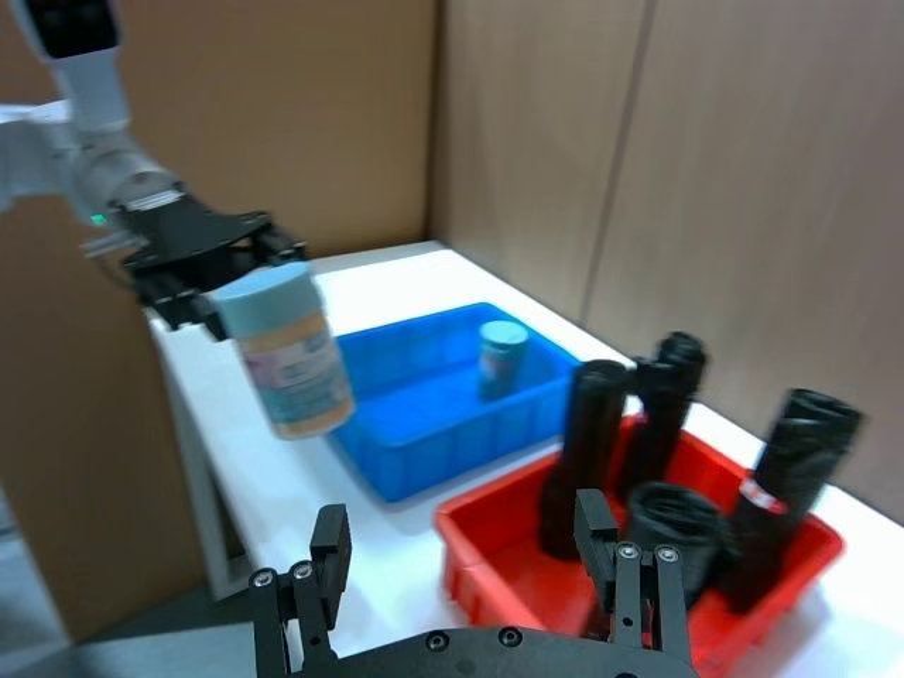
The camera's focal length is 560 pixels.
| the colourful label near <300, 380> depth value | 27.0 cm |
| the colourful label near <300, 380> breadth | 4.2 cm |
